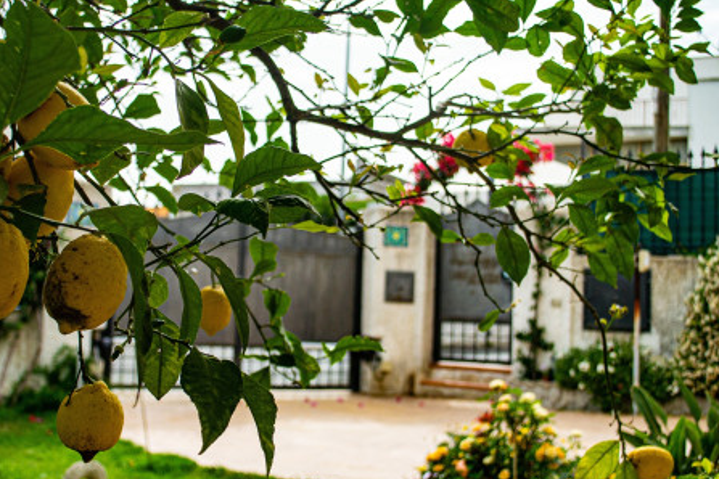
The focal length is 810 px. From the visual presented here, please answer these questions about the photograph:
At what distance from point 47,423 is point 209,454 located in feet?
4.65

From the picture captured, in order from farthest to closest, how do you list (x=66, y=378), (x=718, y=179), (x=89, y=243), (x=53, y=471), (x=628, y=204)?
1. (x=718, y=179)
2. (x=66, y=378)
3. (x=53, y=471)
4. (x=628, y=204)
5. (x=89, y=243)

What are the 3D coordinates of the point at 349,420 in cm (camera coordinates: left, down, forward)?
(9, 160, 720)

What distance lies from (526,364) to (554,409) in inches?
20.4

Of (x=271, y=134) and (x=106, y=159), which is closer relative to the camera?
(x=106, y=159)

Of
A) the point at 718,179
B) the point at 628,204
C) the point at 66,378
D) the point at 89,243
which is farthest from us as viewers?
the point at 718,179

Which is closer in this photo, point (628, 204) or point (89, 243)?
point (89, 243)

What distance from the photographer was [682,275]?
7.91 meters

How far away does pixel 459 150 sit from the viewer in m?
1.59

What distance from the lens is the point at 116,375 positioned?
8100mm

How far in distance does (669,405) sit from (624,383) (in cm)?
46

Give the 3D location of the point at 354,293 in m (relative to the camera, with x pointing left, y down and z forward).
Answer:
(0.06, 0.60, 9.06)

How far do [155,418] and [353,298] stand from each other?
2.88 meters

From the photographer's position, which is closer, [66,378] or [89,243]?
[89,243]

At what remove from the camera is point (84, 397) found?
752 millimetres

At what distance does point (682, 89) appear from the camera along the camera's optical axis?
14418 millimetres

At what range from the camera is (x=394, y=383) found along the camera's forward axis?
8.73 m

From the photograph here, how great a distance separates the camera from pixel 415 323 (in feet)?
28.6

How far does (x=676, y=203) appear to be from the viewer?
27.4 feet

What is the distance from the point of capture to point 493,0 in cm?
106

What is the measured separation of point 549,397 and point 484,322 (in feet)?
21.7

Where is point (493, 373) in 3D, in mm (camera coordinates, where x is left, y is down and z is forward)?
(-1378, 1390, 8537)

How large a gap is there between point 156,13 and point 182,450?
4681 millimetres
